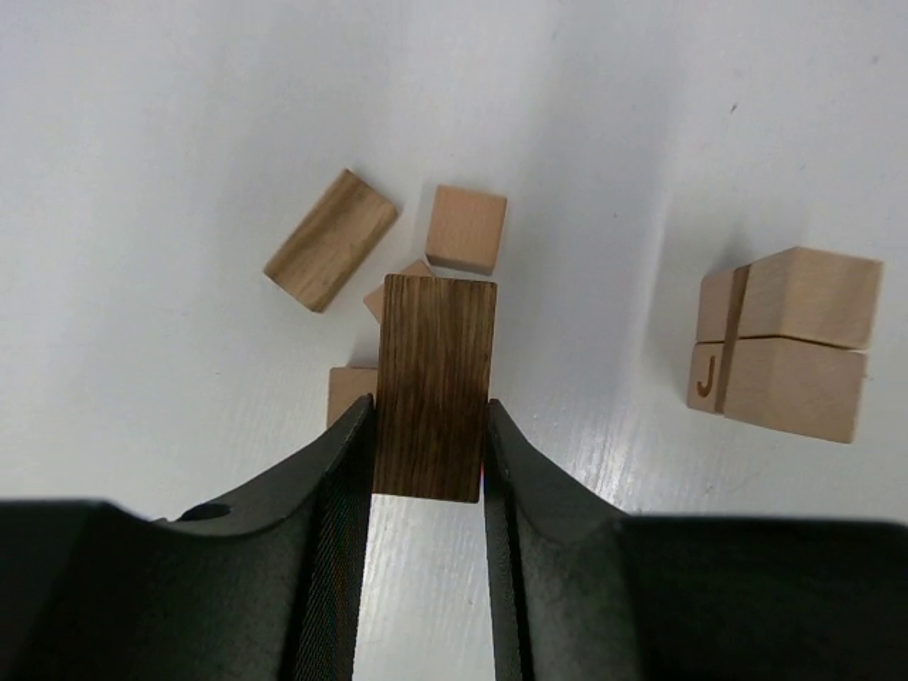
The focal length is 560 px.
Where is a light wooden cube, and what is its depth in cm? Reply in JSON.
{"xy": [468, 219], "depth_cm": 22.9}
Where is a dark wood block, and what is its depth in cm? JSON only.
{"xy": [436, 319], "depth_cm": 14.6}
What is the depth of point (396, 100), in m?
0.260
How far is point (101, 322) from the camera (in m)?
0.262
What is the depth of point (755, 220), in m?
0.255
